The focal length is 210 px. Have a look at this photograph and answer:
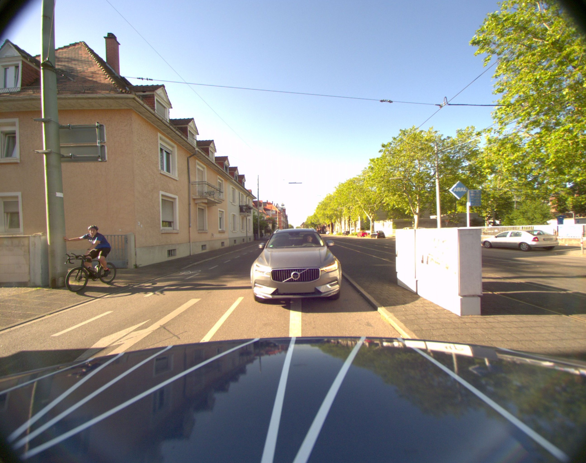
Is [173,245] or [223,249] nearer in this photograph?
[173,245]

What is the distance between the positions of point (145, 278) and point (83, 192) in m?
5.22

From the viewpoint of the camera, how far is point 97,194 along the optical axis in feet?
30.2

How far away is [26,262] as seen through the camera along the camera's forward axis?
228 inches

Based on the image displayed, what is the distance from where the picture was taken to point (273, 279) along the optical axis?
12.3 ft

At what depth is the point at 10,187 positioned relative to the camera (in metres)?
9.22

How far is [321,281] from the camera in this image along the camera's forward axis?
376 centimetres

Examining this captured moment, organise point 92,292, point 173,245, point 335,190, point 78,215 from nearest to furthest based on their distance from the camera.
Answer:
point 92,292, point 78,215, point 173,245, point 335,190

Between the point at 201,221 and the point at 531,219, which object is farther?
the point at 531,219

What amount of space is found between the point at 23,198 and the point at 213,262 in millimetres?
8567

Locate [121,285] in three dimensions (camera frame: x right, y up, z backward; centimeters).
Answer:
(-589, -177, -701)

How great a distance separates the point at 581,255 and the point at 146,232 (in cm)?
2306

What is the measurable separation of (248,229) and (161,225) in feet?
65.5

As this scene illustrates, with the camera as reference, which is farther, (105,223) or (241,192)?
(241,192)

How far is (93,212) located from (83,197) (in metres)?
0.80

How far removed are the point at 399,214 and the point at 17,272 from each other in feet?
249

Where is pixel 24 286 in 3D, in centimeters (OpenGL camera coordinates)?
(-760, -147, -580)

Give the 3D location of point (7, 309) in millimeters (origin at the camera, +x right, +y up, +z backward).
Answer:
(-6576, -1730, -4720)

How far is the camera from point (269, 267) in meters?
4.13

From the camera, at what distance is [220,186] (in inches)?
802

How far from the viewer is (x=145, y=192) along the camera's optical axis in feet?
32.8

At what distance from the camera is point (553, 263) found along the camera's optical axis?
8.62m

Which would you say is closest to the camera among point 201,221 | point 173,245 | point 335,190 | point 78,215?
point 78,215
